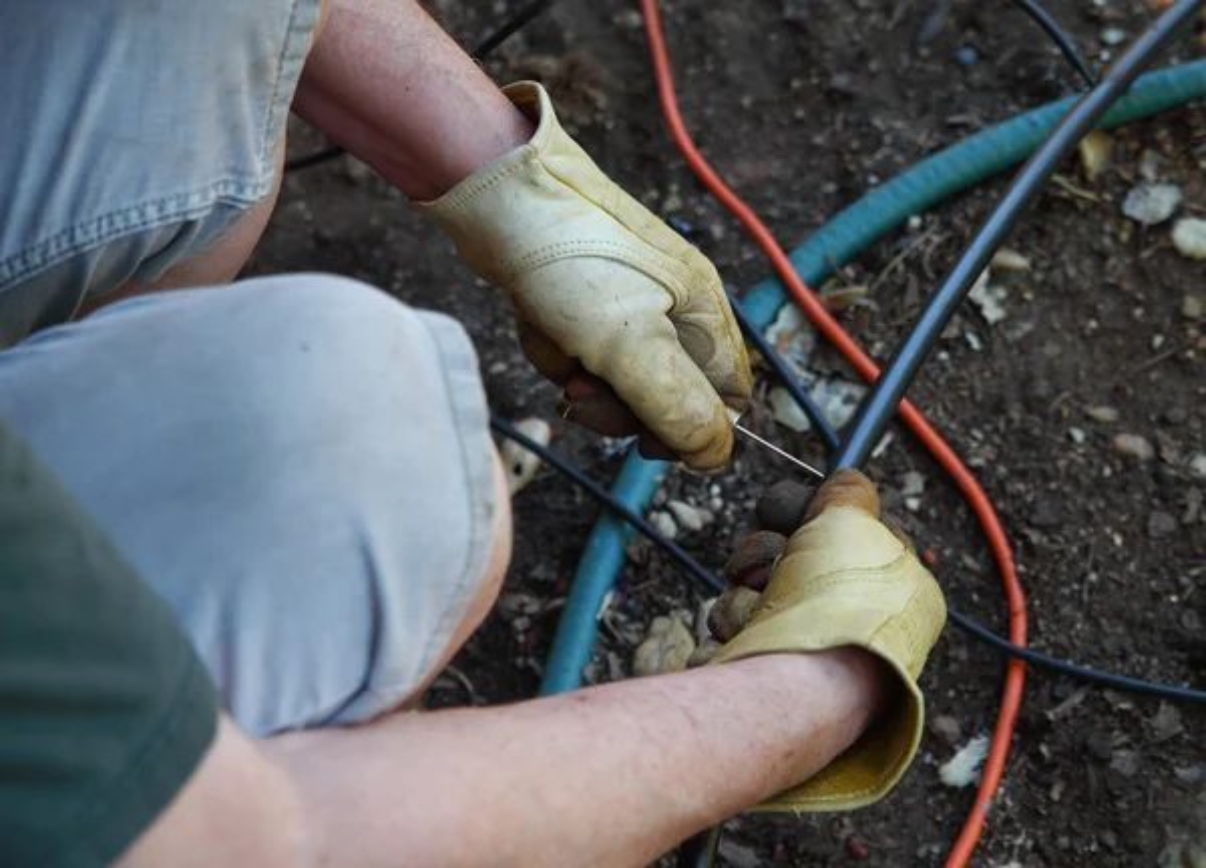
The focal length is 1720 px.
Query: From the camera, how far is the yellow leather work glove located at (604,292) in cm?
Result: 77.4 cm
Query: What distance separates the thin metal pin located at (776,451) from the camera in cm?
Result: 89.7 cm
